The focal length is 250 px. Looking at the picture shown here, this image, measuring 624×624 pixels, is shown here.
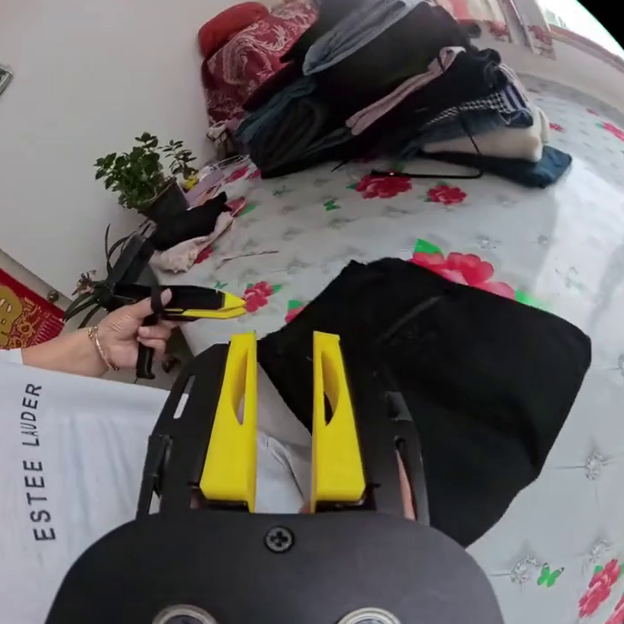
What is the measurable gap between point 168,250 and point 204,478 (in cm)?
83.4

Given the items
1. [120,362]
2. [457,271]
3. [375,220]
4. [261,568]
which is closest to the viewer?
[261,568]

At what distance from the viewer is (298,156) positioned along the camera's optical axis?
0.759 meters

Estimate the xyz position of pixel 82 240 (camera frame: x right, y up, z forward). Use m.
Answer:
(-1.273, 0.455, 1.033)

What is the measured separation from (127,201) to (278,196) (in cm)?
63.0

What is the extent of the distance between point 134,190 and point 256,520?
3.851ft

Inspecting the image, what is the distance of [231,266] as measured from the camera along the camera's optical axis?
2.048 feet

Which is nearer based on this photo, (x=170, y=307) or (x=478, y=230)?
(x=170, y=307)

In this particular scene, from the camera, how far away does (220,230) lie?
0.725 m

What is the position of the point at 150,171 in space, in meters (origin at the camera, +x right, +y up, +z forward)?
(-0.650, 0.620, 0.847)

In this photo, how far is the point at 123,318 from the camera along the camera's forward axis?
0.253 metres

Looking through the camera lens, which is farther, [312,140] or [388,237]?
[312,140]

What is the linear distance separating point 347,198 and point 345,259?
0.223 m

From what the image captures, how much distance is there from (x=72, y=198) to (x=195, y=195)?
72.4cm

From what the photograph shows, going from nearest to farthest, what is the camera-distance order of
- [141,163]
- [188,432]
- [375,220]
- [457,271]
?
[188,432] < [457,271] < [375,220] < [141,163]

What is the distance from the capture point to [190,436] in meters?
0.063

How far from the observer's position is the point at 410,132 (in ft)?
1.712

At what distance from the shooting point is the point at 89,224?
40.55 inches

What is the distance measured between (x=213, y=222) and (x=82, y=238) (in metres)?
1.028

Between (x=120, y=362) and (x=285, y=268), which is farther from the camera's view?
(x=285, y=268)

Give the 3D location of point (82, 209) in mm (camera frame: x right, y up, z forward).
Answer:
(-1221, 616, 966)

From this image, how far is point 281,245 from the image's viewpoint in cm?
59.3

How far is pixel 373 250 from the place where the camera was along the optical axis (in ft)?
1.540
